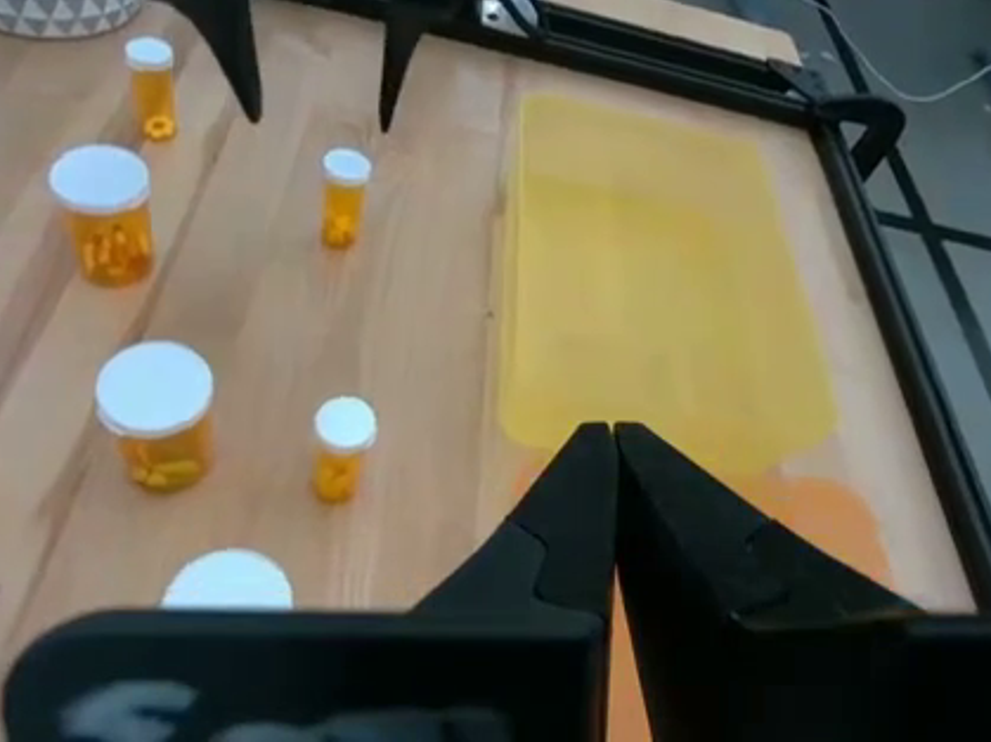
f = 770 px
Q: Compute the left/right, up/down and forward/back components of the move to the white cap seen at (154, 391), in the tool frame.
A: left 16.9 cm, down 8.4 cm, forward 19.3 cm
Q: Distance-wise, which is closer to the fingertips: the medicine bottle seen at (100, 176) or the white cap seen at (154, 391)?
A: white cap
